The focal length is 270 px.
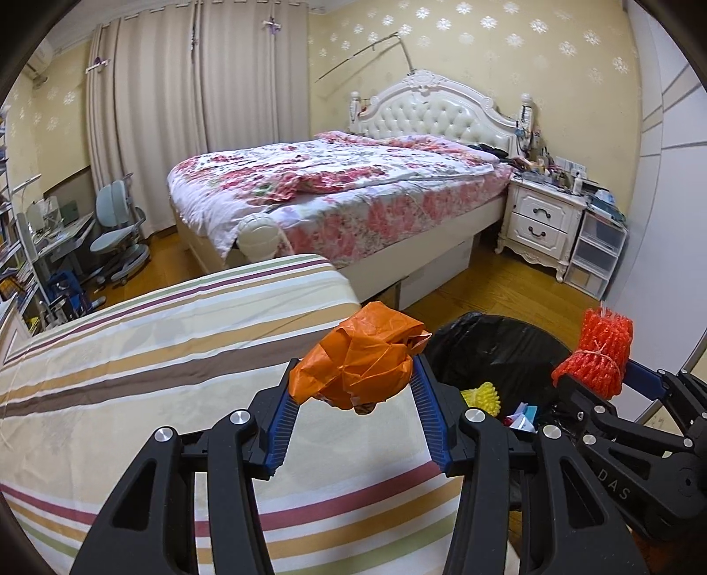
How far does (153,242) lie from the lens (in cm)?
210.1

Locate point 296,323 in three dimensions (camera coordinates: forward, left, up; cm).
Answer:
(26.7, 6.1, -2.6)

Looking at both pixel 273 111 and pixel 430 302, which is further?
pixel 273 111

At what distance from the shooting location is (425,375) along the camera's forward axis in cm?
9.7

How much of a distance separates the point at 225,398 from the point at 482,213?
1501 millimetres

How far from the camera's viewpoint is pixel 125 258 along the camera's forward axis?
168.6 centimetres

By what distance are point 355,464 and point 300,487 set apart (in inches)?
1.55

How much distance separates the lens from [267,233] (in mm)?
507

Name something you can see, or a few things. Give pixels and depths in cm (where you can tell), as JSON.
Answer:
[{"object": "white nightstand", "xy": [544, 221], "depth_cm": 134.8}, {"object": "yellow foam net", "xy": [482, 394]}, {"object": "crumpled orange plastic bag", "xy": [360, 361], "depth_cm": 9.3}, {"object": "floral quilt", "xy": [336, 186], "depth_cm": 70.9}, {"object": "striped table", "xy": [133, 398]}]

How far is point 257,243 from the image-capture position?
507 mm

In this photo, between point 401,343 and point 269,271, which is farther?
point 269,271

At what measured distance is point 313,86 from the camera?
8.285 ft

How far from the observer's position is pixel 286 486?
0.138 metres

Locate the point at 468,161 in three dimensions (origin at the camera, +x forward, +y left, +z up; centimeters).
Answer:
(124.4, -60.0, 73.0)

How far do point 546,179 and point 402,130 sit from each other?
1.385m

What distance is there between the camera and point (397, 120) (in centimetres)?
213.8

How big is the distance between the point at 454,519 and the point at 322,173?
2.778ft

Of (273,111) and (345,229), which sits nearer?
(345,229)
